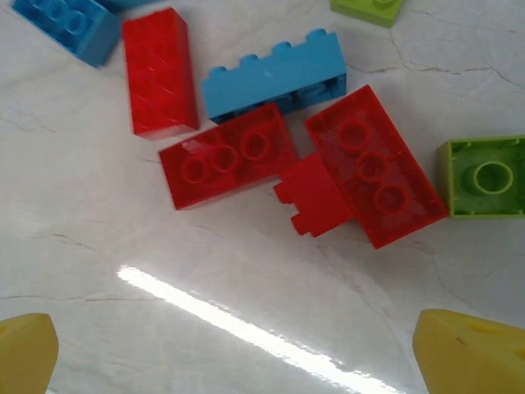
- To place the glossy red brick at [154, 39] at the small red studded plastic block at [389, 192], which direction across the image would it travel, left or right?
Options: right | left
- right
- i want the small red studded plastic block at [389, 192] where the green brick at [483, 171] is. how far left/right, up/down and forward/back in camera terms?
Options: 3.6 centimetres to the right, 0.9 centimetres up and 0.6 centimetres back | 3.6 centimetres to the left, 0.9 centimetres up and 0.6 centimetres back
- 3.6 centimetres to the right, 0.9 centimetres up and 0.6 centimetres back
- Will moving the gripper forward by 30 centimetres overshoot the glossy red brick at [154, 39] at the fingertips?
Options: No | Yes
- Yes
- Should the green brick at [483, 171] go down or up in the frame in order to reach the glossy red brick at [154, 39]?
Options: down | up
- up
